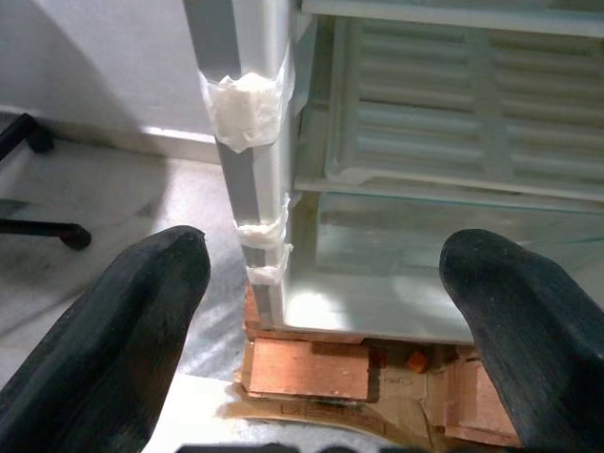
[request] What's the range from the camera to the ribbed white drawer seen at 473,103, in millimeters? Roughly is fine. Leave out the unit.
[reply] 373
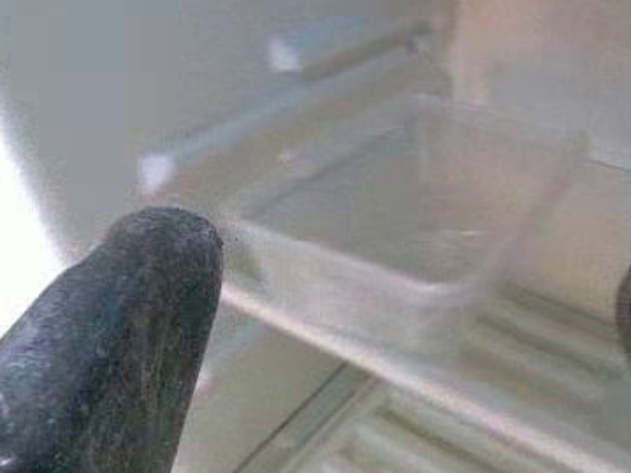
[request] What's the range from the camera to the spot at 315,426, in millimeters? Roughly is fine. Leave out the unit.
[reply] 455
